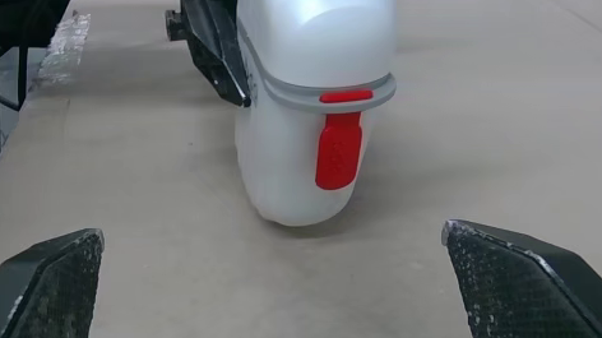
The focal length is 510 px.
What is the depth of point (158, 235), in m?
0.213
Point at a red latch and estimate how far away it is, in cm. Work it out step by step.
Position in the image: (338, 148)
Opposite edges: (318, 149), (359, 152)
Span in the image = √((359 − 318)² + (152 − 149)²) = 41 px
Actual span ≈ 1.4 cm
Distance = focal length × actual span / span in the image = 510 × 1.4 / 41 = 17.4 cm
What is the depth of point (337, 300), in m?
0.183
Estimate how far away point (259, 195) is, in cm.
18.6
